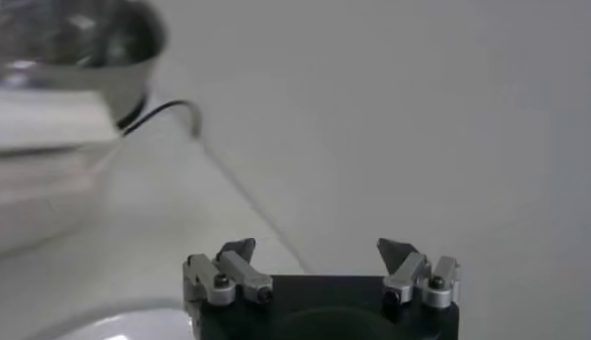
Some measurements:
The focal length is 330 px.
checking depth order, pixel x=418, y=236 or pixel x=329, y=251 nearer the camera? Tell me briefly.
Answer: I'd say pixel x=418, y=236.
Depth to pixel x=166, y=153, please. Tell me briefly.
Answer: I'd estimate 48.0 centimetres.
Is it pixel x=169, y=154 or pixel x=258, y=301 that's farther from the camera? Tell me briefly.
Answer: Pixel x=169, y=154 is farther.
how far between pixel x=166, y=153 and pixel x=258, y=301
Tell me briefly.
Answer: About 39.2 centimetres.
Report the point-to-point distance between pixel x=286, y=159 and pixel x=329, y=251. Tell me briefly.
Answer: 16.1 centimetres or so.
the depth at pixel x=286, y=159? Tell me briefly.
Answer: Maybe 52.5 centimetres.
